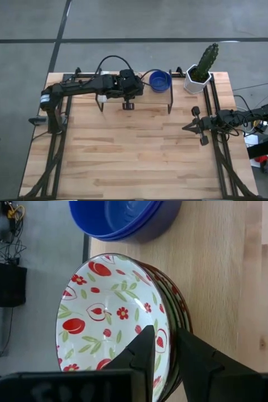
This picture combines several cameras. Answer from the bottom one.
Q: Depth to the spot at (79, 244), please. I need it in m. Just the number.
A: 1.99
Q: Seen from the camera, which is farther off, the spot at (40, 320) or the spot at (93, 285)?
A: spot at (40, 320)
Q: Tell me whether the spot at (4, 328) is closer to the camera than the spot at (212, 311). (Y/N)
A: N
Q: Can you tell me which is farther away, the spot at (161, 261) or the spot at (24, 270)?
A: spot at (24, 270)
